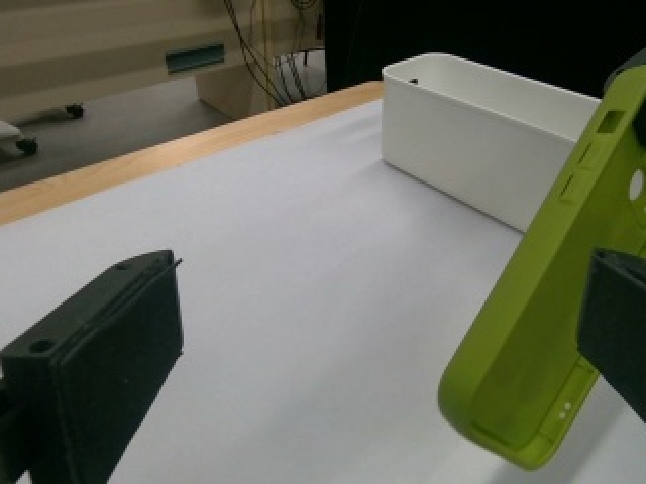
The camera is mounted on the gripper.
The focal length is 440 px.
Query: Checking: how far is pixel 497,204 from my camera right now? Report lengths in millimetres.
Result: 367 mm or so.
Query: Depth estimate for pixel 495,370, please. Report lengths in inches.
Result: Approximately 5.7 in.
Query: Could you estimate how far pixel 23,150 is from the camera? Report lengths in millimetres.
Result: Estimated at 1690 mm.
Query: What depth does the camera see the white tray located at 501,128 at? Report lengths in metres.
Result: Estimated at 0.334 m.
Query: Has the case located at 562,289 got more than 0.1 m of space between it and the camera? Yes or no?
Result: Yes
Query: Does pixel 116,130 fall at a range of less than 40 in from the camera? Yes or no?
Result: No
